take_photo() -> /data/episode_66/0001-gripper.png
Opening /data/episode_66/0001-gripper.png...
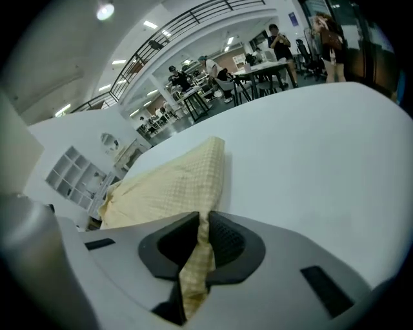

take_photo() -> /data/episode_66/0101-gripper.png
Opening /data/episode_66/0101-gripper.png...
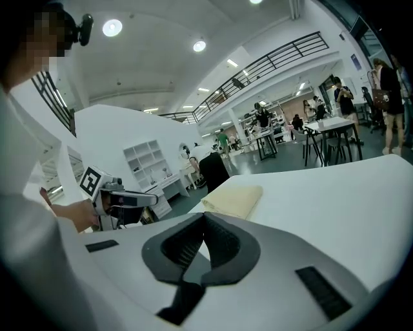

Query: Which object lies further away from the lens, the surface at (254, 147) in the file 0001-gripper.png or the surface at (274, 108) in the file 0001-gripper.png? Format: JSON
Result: {"value": "surface at (274, 108) in the file 0001-gripper.png"}
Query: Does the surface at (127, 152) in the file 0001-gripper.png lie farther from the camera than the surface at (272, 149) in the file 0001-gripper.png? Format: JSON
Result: {"value": true}
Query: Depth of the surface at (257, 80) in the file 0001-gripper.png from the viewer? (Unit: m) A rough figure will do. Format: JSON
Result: {"value_m": 1.3}
